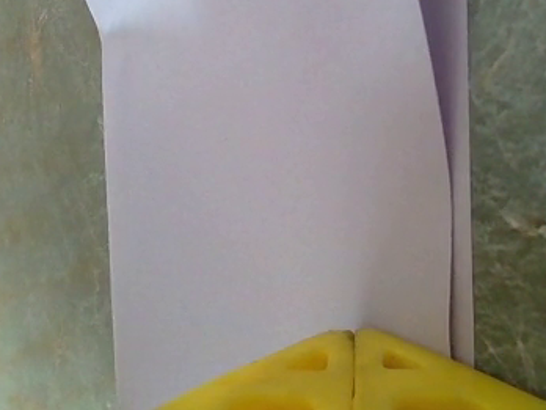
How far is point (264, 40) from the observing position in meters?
0.09

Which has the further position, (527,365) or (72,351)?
(72,351)

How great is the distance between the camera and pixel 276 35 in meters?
0.09

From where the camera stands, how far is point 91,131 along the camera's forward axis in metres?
0.17

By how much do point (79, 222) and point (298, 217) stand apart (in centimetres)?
13.2

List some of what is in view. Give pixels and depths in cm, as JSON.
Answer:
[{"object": "sheet", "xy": [259, 106], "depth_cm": 9.4}]

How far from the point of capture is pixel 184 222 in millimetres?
128

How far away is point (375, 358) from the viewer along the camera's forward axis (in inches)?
3.21

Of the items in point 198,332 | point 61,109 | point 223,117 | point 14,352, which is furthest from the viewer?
point 14,352

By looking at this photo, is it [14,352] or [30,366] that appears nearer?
[30,366]

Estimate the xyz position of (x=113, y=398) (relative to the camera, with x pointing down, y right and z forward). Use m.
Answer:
(0.068, -0.055, 0.236)

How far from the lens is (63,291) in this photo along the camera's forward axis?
25.4 centimetres

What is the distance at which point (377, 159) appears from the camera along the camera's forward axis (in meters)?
0.08

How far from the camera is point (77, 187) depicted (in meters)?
0.20

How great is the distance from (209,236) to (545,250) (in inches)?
2.78

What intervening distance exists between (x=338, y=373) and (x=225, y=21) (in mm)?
54

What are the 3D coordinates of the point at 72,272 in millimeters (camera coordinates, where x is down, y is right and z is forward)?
(23, -70, 234)

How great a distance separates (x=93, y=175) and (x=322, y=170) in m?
0.11
